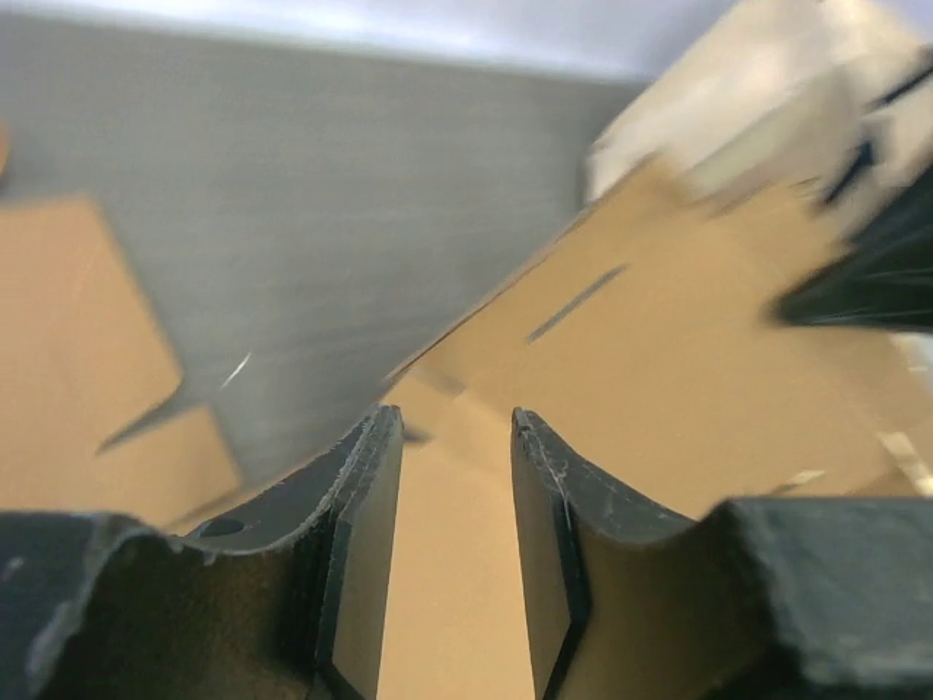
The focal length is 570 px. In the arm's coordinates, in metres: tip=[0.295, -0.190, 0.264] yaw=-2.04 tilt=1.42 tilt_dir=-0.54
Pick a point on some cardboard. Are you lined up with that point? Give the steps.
Cardboard: at (89, 363)
Spot straight below the gripper: (291, 574)
Error right in the image: about -0.136 m
Error up in the image: about 0.108 m
Image right, in the arm's axes = (cos(yaw), sin(yaw)) = (cos(-2.04), sin(-2.04)) = (-0.452, -0.892)
Image up, in the arm's axes = (-sin(yaw), cos(yaw)) = (0.892, -0.452)
Move = error right * image right + error up * image up = -0.136 * (-0.452, -0.892) + 0.108 * (0.892, -0.452) = (0.158, 0.072) m
Goal = tip + move = (0.295, -0.190) + (0.158, 0.072) = (0.453, -0.118) m
Distance to move = sqrt(0.158^2 + 0.072^2) = 0.174 m
Lined up (within 0.02 m)? 0.174 >= 0.02, so no
